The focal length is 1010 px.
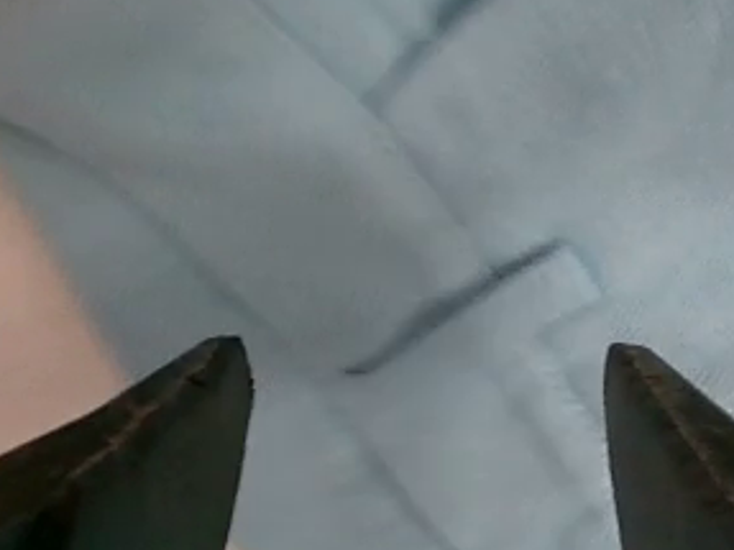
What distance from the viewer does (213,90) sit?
0.561 ft

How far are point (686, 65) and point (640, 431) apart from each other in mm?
74

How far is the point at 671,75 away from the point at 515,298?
52mm

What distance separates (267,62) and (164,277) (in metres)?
0.043

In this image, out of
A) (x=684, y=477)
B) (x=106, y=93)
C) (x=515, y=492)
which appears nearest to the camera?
(x=684, y=477)

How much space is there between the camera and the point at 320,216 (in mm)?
183

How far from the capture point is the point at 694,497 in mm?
90

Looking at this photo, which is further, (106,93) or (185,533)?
(106,93)

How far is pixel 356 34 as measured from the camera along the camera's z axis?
6.73 inches

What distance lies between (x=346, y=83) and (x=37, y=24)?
0.166 ft

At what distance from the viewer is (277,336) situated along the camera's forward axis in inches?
7.46

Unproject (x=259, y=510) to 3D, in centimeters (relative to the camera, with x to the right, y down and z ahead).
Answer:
(-2.1, 4.7, 20.5)

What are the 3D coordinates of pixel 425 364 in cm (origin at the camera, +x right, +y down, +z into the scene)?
(1.2, 1.7, 19.6)

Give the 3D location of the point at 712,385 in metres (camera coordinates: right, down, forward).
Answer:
(0.068, 0.022, 0.194)

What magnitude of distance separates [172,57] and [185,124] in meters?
0.011

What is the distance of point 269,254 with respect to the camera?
0.184m

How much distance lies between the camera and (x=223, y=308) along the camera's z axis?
186 mm

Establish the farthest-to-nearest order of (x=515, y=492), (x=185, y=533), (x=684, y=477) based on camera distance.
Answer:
(x=515, y=492) > (x=185, y=533) > (x=684, y=477)

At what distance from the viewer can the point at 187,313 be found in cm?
18.6

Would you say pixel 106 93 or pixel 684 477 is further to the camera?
pixel 106 93

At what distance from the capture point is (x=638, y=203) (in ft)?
0.594

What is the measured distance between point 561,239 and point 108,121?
0.083 meters

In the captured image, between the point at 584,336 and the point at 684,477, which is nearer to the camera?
the point at 684,477
